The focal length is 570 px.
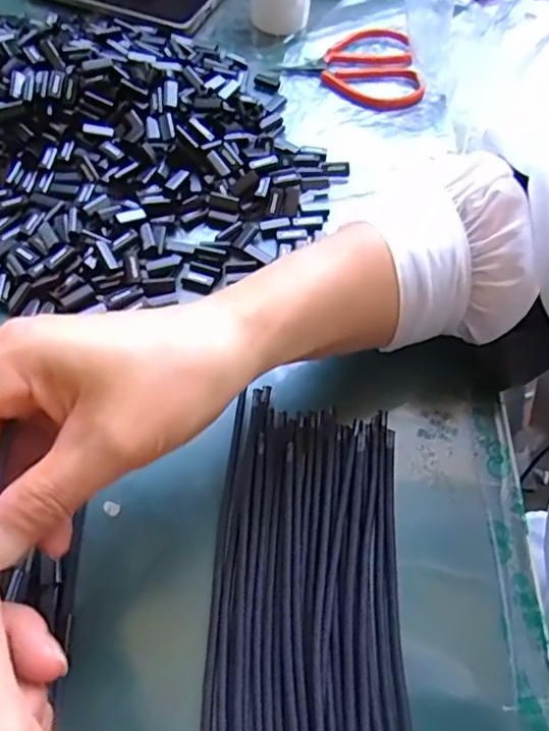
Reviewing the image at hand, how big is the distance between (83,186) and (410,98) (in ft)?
0.821

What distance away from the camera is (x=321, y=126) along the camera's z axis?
1.367 ft

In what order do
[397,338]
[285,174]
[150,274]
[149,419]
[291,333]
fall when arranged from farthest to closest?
[285,174] → [150,274] → [397,338] → [291,333] → [149,419]

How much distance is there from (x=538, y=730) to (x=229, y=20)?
1.718 feet

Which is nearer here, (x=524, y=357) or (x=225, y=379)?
(x=225, y=379)

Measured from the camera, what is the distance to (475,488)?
28.9 centimetres

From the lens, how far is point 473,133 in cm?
43.4

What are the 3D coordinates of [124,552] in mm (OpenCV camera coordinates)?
(-88, 110, 333)

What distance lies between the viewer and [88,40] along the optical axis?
0.405 metres

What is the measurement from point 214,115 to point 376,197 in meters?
0.122

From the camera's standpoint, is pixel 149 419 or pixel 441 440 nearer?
pixel 149 419

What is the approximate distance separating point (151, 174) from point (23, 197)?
84 millimetres

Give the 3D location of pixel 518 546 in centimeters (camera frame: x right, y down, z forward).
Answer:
(11.6, 8.6, 27.5)

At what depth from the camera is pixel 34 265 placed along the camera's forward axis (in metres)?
0.334

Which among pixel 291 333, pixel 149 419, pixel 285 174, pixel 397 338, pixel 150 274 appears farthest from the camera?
pixel 285 174

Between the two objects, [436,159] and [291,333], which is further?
[436,159]

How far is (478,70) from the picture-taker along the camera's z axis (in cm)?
44.0

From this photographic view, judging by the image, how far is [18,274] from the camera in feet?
1.084

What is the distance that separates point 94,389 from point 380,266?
5.11 inches

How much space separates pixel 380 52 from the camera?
452 millimetres

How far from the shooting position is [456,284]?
0.264 m

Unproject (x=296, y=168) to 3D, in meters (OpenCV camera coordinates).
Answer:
(0.015, -0.132, 0.381)

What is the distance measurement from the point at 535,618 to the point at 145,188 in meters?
0.321
